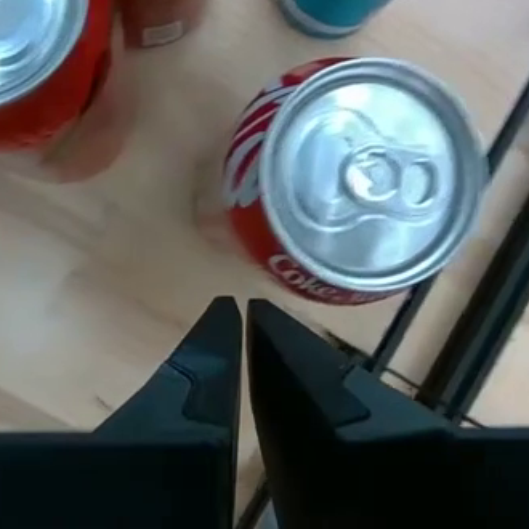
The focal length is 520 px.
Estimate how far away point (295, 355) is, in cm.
7.8
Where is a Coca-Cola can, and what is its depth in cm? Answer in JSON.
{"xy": [343, 201], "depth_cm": 11.8}
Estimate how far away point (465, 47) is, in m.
0.251
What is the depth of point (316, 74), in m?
0.118
